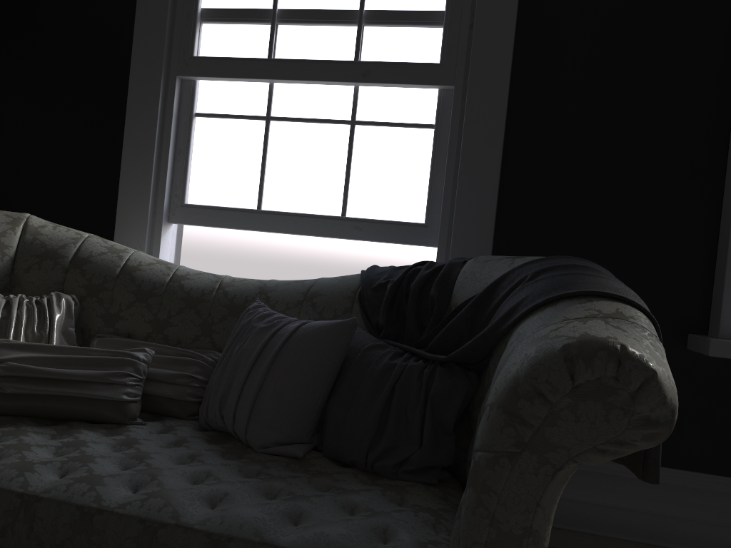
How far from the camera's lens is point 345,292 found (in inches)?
93.2

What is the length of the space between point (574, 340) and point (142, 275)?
1.87 metres

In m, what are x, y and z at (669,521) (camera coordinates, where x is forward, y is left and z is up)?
(2.69, -1.29, -1.00)

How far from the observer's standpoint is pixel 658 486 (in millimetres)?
2713

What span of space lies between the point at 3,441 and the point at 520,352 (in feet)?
4.83

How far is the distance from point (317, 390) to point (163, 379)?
24.2 inches

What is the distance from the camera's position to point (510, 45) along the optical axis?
274cm

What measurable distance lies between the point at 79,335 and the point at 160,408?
577 mm

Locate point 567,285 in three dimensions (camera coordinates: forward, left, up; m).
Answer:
(1.62, -0.52, 0.00)

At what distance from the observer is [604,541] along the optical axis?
106 inches

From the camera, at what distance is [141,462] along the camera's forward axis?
1728 millimetres

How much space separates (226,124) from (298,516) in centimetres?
219

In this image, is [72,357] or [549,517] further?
[72,357]

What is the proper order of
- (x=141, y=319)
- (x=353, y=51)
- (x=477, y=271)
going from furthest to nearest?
1. (x=353, y=51)
2. (x=141, y=319)
3. (x=477, y=271)

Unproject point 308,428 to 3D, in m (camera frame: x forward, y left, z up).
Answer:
(1.96, 0.18, -0.44)

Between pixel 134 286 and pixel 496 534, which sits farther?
pixel 134 286

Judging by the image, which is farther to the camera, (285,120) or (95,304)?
(285,120)

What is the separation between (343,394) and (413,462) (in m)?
0.31

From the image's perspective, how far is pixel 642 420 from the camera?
1.18 meters

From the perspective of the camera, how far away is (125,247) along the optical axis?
273 centimetres

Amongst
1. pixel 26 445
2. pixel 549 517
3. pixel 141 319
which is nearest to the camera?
pixel 549 517

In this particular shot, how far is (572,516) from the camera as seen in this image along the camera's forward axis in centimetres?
277

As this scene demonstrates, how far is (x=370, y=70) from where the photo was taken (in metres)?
2.90
